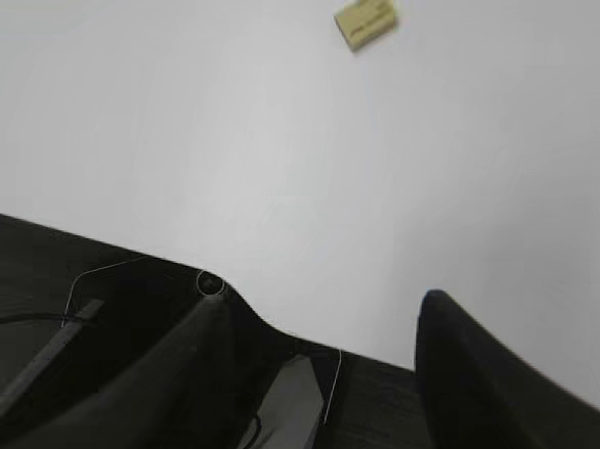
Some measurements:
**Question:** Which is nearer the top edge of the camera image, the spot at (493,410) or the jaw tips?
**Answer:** the jaw tips

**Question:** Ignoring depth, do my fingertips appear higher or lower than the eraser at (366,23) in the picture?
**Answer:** lower

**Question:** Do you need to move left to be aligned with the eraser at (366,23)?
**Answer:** no

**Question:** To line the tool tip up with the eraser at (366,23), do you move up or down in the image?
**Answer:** up

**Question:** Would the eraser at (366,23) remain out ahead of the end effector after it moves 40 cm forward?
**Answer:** no

